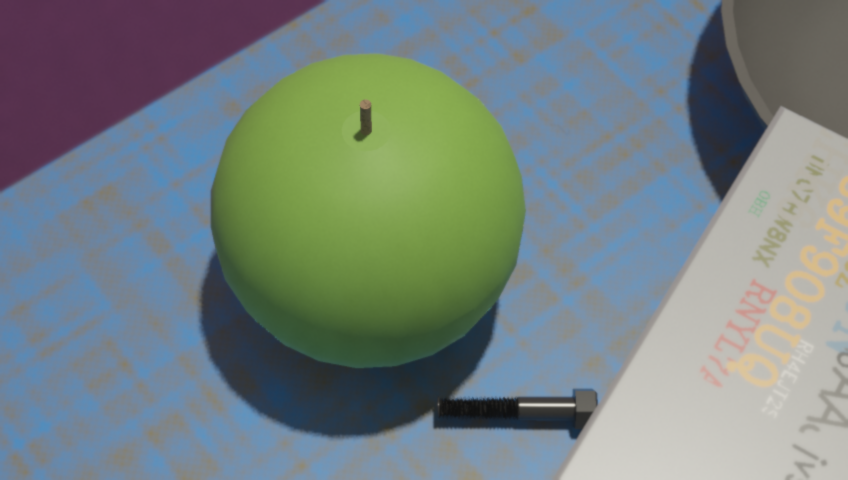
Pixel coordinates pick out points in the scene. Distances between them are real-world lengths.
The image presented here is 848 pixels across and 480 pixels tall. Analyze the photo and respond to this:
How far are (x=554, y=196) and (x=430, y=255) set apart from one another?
8.4cm

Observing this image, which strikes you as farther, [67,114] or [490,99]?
[67,114]

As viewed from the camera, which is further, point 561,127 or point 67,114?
point 67,114

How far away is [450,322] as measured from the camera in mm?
337

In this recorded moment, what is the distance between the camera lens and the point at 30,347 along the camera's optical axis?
375 mm

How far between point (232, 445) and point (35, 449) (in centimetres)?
4.8

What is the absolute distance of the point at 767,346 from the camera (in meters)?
0.179

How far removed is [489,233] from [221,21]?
499 millimetres

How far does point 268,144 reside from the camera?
33.0 centimetres

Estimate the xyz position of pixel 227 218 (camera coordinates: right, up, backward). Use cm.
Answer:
(-4.4, 0.5, -33.6)

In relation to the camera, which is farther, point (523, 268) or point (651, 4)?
point (651, 4)

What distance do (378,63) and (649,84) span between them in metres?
0.106

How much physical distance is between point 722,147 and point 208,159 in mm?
141

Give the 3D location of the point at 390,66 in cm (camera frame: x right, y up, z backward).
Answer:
(-0.8, 4.0, -34.1)

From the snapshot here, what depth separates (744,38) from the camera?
398 millimetres

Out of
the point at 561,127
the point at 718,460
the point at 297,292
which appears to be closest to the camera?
the point at 718,460

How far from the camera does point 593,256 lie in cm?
39.1

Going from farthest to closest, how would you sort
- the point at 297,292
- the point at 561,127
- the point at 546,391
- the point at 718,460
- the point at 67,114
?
the point at 67,114 > the point at 561,127 > the point at 546,391 > the point at 297,292 > the point at 718,460

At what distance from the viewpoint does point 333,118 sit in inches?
12.92

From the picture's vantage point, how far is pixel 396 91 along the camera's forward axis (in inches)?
13.12

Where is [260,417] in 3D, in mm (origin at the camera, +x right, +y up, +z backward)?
(-40, -44, -367)

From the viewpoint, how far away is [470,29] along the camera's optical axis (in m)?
0.427

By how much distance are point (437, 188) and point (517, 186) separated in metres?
0.027
